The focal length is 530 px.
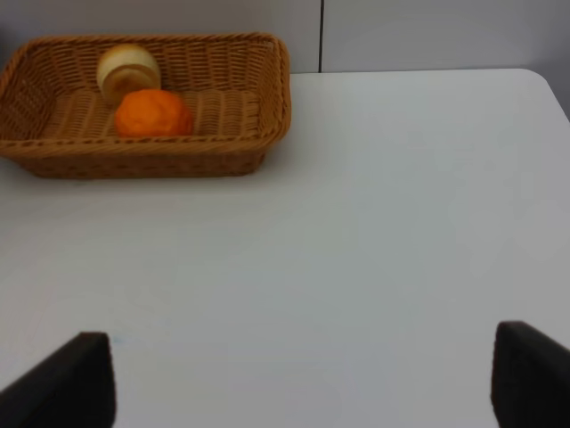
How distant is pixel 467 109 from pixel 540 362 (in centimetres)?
56.3

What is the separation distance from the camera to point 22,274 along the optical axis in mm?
468

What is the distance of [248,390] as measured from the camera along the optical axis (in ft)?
1.29

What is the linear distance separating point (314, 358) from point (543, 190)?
0.29 m

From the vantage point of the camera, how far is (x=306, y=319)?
43.2 cm

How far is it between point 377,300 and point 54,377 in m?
0.37

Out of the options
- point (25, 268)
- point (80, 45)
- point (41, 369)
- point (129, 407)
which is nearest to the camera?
point (41, 369)

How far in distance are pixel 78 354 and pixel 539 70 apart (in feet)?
2.30

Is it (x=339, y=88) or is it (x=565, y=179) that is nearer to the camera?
(x=565, y=179)

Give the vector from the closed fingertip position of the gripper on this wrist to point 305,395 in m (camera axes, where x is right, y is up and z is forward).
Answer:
(0.012, -0.098, 0.270)

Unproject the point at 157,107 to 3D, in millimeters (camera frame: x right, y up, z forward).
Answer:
(-115, 101, 493)

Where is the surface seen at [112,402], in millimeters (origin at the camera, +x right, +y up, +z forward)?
(-38, -41, 120)

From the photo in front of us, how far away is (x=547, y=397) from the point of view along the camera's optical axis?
96 millimetres

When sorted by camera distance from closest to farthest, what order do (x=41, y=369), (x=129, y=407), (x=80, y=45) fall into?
(x=41, y=369), (x=129, y=407), (x=80, y=45)

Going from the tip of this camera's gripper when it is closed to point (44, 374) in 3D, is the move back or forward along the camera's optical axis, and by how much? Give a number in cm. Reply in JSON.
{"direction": "back", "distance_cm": 2.3}

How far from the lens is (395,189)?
53.0cm

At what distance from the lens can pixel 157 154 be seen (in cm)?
49.7

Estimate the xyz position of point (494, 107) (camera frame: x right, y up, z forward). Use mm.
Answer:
(241, 125, 616)

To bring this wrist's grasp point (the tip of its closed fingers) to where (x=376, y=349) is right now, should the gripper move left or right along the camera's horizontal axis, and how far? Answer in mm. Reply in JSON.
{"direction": "right", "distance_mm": 67}

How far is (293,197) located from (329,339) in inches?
6.21

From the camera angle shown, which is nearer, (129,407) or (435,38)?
(129,407)

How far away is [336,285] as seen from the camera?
454 millimetres

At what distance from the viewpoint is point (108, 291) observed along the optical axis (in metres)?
0.45

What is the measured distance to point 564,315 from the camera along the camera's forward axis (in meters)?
0.43

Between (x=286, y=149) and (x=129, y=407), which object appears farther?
(x=286, y=149)

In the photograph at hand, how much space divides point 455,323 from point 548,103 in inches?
13.06

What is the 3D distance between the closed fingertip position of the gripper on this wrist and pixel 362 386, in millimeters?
294
